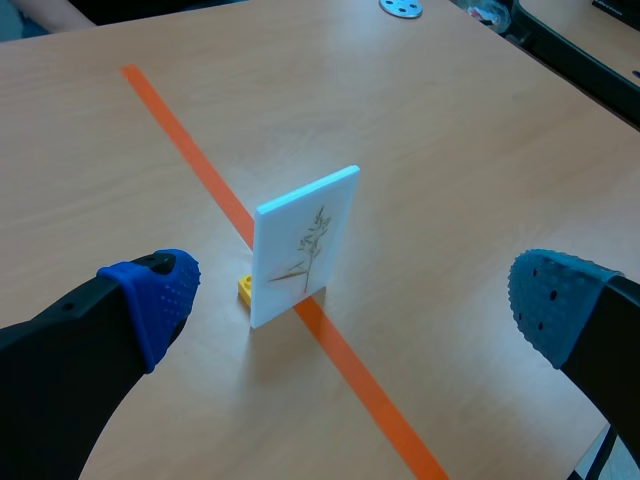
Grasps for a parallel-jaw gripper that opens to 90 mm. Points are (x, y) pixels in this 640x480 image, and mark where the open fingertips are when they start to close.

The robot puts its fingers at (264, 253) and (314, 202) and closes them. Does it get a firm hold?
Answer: No

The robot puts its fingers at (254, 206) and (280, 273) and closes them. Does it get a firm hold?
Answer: Yes

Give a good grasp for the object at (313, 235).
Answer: [[248, 256], [356, 190]]

